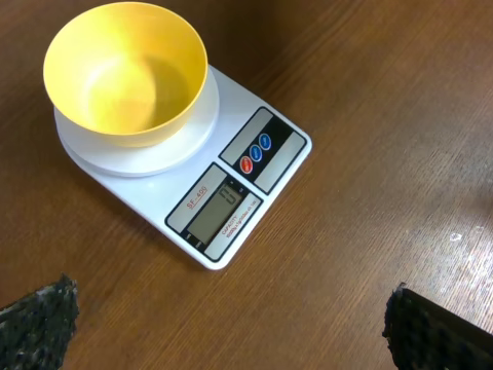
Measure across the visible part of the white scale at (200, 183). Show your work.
Actual span ≈ 15.2 cm
Edge pixels: (127, 204), (224, 75)
Apparent span = √((224 − 127)² + (204 − 75)²) = 161 px
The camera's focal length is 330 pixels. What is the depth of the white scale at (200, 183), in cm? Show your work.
Depth = focal length × actual span ÷ apparent span = 330 × 15.2 ÷ 161 = 31.2 cm
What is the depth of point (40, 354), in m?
0.081
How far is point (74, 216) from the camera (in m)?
0.293
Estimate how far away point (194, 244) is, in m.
0.273
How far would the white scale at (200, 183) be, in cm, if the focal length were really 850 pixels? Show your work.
Depth = focal length × actual span ÷ apparent span = 850 × 15.2 ÷ 161 = 80.2 cm
